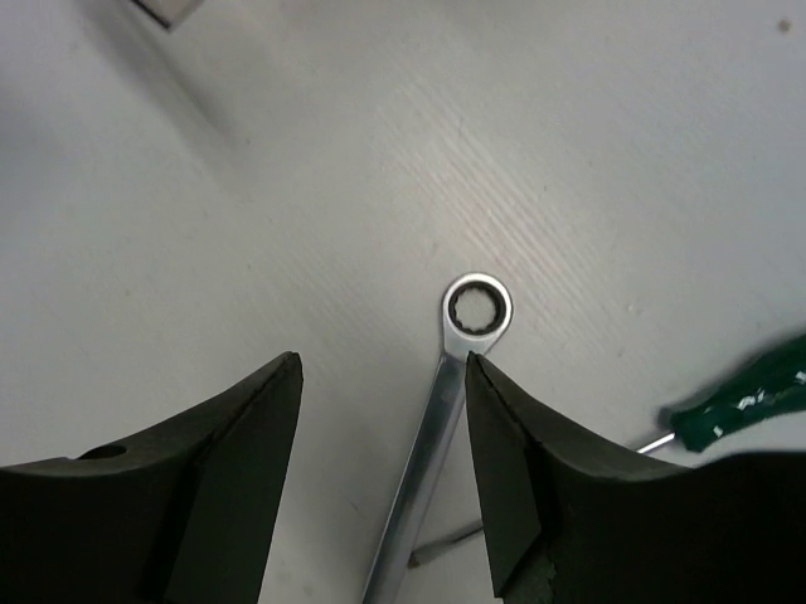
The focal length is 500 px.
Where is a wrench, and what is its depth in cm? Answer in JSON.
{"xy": [460, 340], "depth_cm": 25.5}
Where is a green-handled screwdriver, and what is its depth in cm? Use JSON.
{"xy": [768, 389], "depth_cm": 22.2}
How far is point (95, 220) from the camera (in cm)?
27.6
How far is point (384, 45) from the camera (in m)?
0.261
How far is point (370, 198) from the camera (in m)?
0.262
